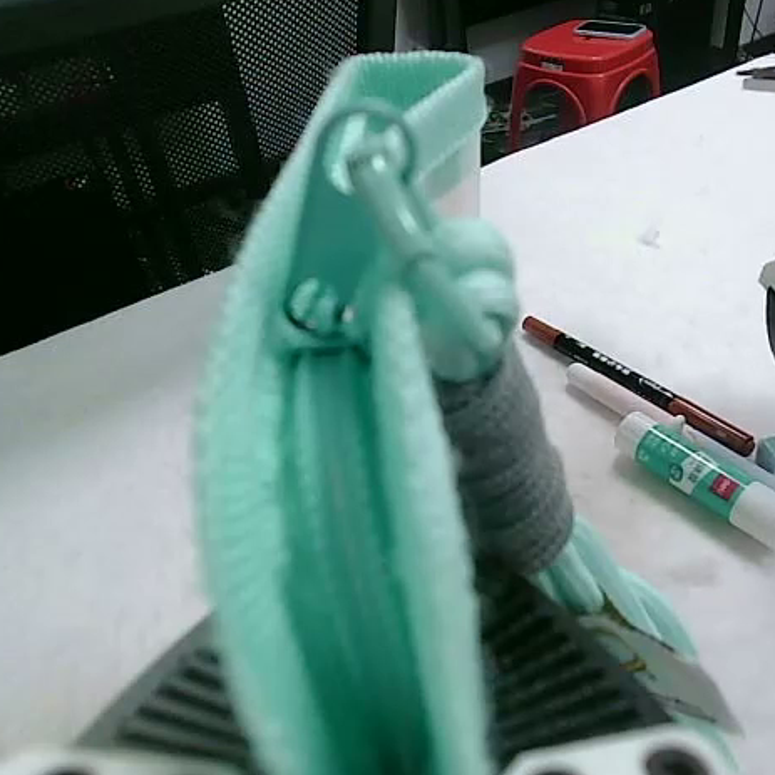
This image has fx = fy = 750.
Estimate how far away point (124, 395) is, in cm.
42.1
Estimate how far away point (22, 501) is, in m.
0.374
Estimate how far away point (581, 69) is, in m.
1.803
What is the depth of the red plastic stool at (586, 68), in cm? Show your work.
Real span ≈ 35.7 cm
Opposite edges: (513, 95), (653, 45)
Apparent span = sqrt((653 - 513)^2 + (95 - 45)^2) = 149 px
Distance = focal length * real span / apparent span = 750 * 35.7 / 149 = 179.7 cm
